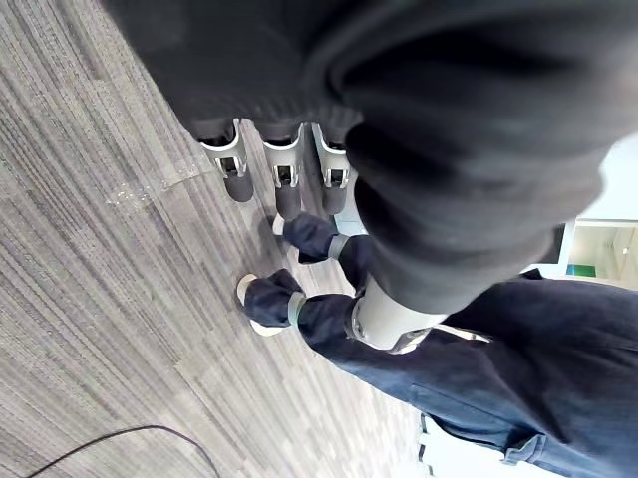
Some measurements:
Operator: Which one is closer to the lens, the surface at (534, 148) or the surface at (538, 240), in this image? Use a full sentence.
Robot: Between the surface at (538, 240) and the surface at (534, 148), the nearer to the camera turns out to be the surface at (534, 148).
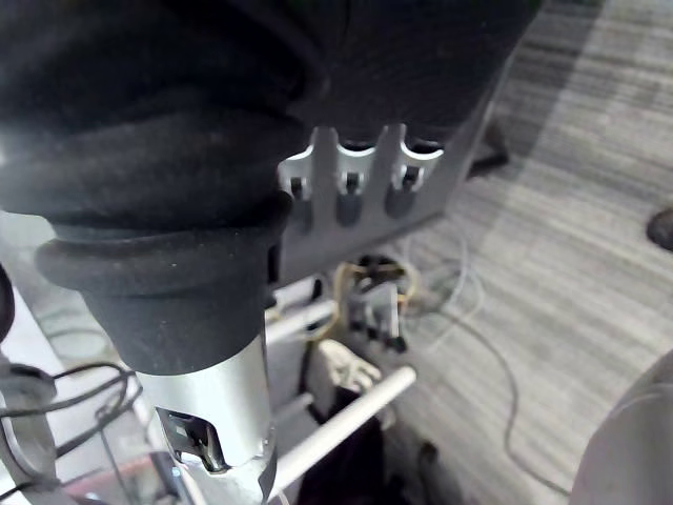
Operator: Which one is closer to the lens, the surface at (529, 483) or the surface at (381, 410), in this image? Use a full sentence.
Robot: Between the surface at (381, 410) and the surface at (529, 483), the nearer to the camera turns out to be the surface at (529, 483).
